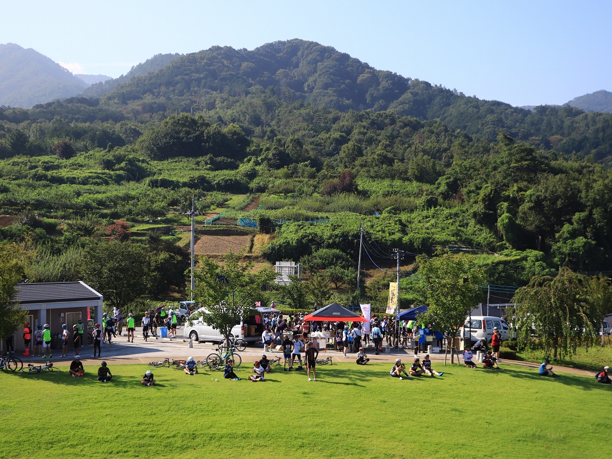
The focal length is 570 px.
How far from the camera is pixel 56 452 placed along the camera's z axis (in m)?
11.2

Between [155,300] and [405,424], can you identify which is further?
[155,300]

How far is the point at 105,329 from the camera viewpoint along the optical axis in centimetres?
2494

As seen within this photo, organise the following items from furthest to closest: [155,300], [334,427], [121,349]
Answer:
[155,300]
[121,349]
[334,427]

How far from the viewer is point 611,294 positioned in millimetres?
30178

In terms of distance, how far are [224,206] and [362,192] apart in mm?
18673

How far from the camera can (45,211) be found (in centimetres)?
6069

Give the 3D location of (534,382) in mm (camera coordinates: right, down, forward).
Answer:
(7317, 4919, 18349)

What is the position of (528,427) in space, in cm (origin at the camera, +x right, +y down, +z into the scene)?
(538, 478, 1385)

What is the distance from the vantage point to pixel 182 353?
22.4 metres

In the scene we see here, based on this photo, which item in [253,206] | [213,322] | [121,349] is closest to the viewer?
[213,322]

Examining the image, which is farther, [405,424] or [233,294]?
[233,294]

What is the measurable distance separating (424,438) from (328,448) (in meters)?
2.25

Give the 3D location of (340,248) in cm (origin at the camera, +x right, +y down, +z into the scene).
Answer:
(330, 185, 5505)

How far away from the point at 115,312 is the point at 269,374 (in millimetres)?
13612

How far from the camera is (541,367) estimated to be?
19.5 meters

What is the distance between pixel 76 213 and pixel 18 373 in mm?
47478

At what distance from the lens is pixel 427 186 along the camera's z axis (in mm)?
77069

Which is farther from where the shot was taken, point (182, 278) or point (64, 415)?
point (182, 278)

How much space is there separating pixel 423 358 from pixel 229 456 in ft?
40.4

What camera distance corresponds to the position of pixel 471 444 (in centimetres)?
1249

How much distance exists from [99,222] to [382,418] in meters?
49.8

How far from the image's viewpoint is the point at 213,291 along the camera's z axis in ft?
64.9
